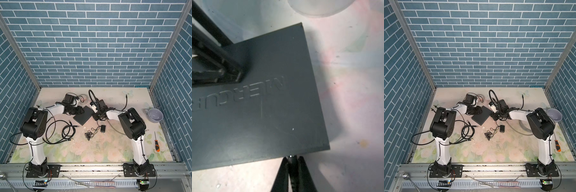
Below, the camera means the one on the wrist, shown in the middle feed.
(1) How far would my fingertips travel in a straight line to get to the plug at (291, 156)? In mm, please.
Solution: approx. 14 mm
